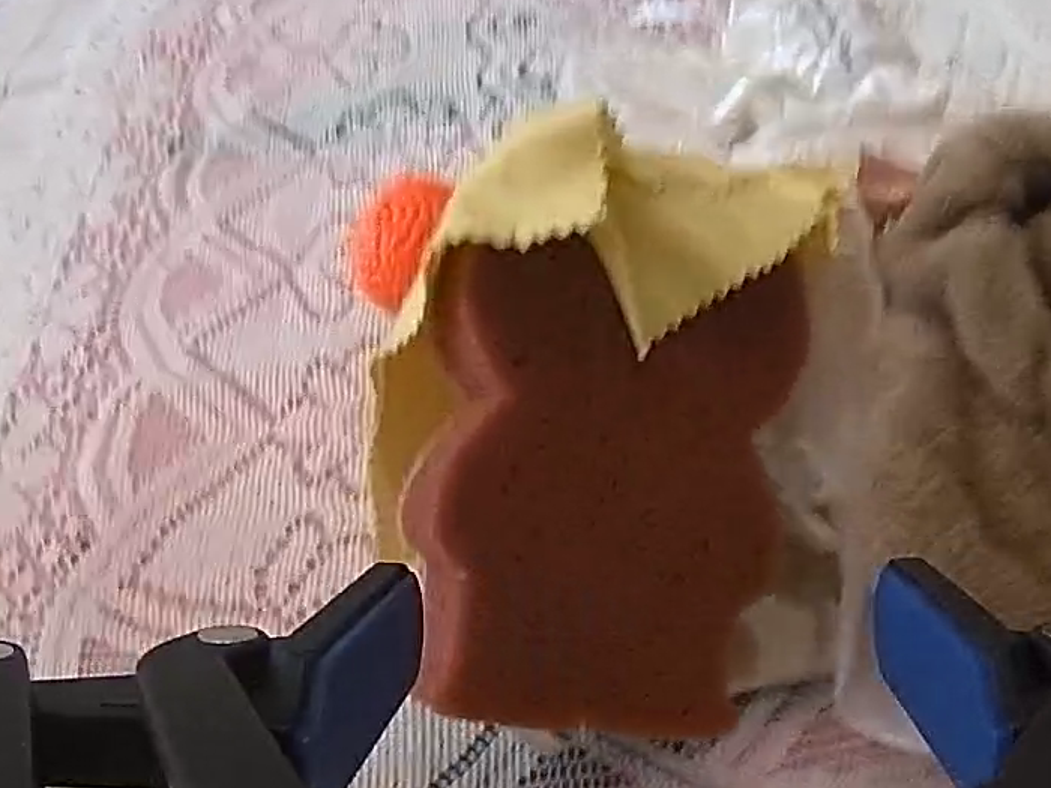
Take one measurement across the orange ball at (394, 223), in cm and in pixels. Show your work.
Physical span ~ 3.9 cm
Edges: (362, 300), (417, 173)
Span in the image = sqrt((417 - 362)**2 + (300 - 173)**2) = 138 px
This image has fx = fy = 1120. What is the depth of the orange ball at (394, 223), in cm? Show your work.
Depth = focal length * physical span / span in the image = 1120 * 3.9 / 138 = 31.7 cm
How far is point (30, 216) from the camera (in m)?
0.407
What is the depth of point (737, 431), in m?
0.226
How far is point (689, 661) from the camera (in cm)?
21.7
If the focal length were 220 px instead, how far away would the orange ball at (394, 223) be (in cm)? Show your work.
Depth = focal length * physical span / span in the image = 220 * 3.9 / 138 = 6.2 cm
